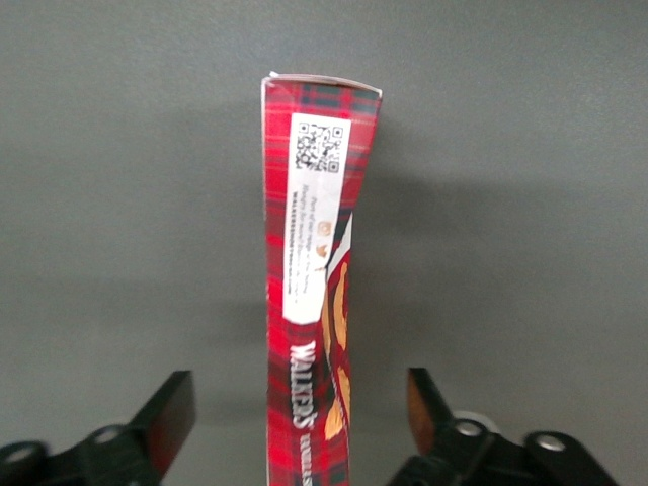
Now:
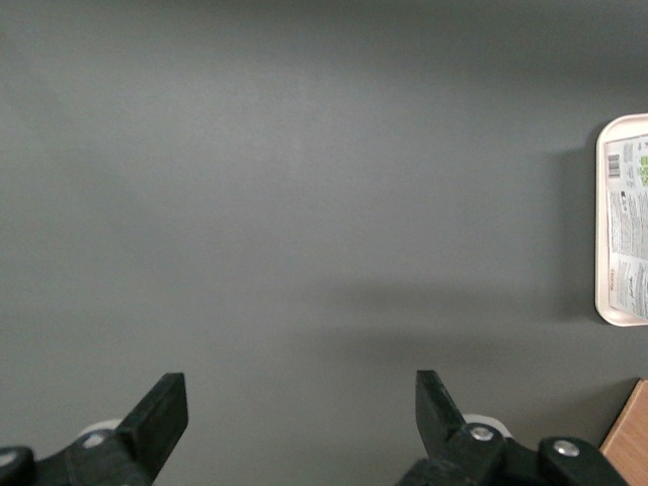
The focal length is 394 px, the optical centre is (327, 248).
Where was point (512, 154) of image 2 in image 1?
[622, 100]
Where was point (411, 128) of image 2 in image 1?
[407, 27]
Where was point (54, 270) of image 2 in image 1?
out of view
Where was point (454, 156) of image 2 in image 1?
[495, 100]
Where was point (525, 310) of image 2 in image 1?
[587, 394]
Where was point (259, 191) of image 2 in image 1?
[70, 163]
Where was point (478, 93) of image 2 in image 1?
out of view
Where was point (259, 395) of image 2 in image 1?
out of view
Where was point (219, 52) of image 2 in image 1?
out of view
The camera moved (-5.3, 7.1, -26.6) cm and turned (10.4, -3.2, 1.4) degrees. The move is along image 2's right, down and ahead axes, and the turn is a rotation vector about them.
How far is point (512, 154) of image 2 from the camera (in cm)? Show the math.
Match in image 1: (622, 100)
Lens distortion: small
With the camera's turn undone = (622, 100) rotated by (-10.4, 3.2, -1.4) degrees = (638, 165)
Shift in x = 638 - 512 = 126 px
Pixels from centre = 638 - 327 = 311 px
Depth = (focal length * move right - pixels from centre * move ahead) / shift = (394 * (-5.3) - 311 * (-26.6)) / 126 = (-2088.2 - (-8272.6)) / 126 = 6184.4 / 126 = 49.1 cm
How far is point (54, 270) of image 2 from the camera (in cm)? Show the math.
Match in image 1: out of view, so can't triangulate
Depth ≈ 54.2 cm
